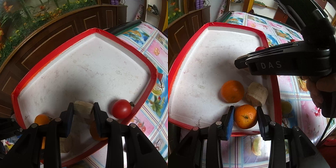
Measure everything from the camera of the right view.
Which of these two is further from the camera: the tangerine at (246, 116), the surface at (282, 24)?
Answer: The surface at (282, 24), by depth.
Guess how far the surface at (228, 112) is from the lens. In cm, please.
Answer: I'd say 9.4 cm.
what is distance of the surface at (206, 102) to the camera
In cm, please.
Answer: 11.5 cm from the camera.
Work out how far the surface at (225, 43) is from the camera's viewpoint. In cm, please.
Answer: Roughly 19.1 cm.
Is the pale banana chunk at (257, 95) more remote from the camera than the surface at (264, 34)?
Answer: No
